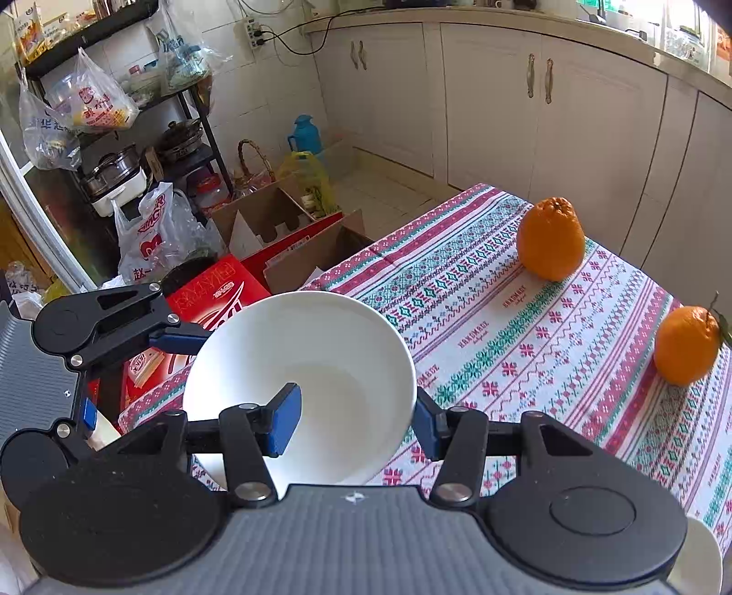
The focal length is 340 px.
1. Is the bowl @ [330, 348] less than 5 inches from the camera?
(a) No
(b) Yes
a
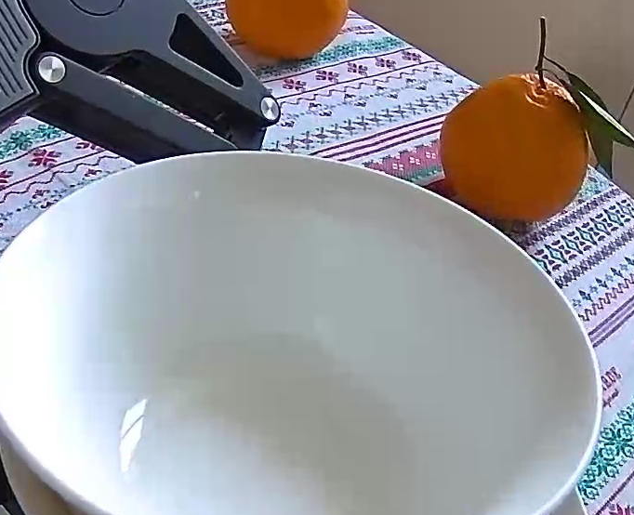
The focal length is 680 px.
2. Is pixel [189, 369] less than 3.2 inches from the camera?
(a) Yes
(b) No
b
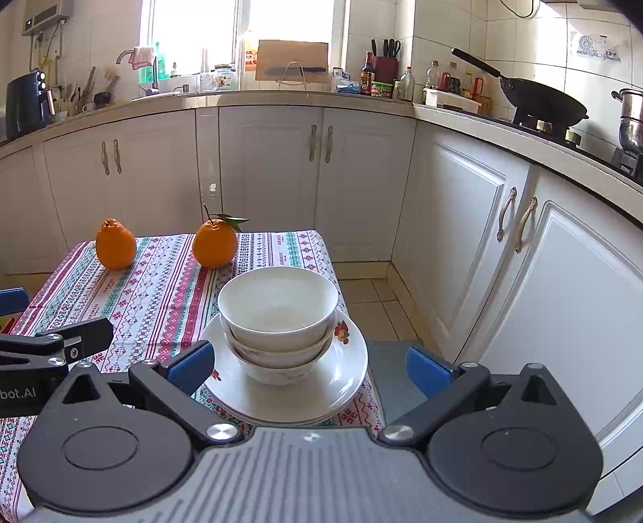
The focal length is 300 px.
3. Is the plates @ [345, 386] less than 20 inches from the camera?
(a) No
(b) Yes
b
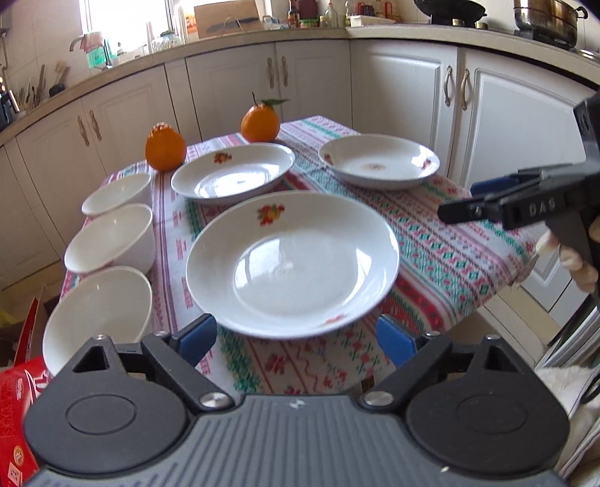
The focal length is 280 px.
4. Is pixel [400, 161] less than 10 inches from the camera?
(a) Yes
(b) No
b
